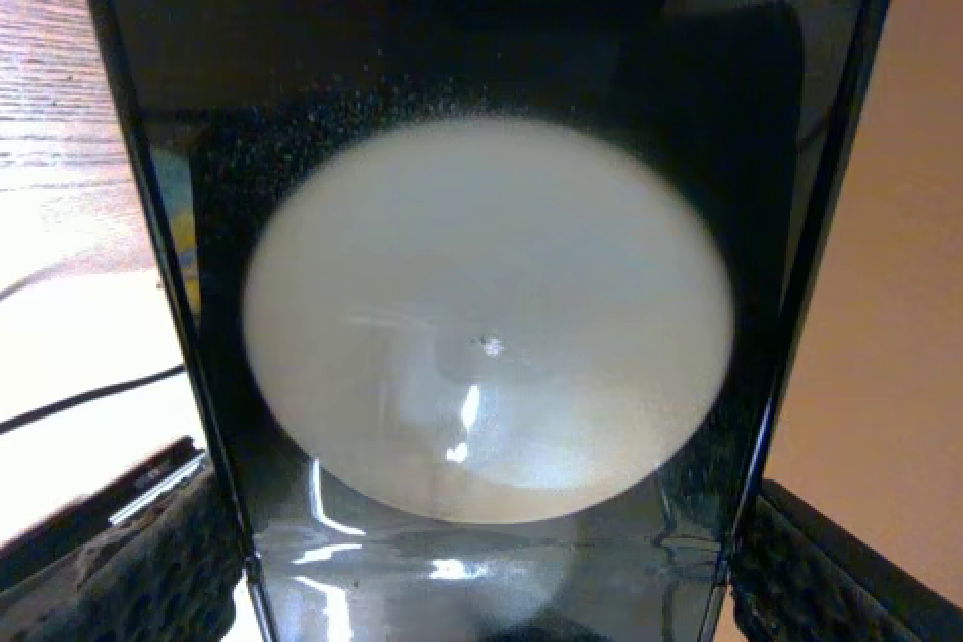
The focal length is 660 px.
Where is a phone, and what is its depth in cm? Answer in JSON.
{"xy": [490, 120], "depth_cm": 6.7}
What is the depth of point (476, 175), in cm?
6.8
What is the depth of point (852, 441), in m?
0.716
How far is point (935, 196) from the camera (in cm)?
64.5
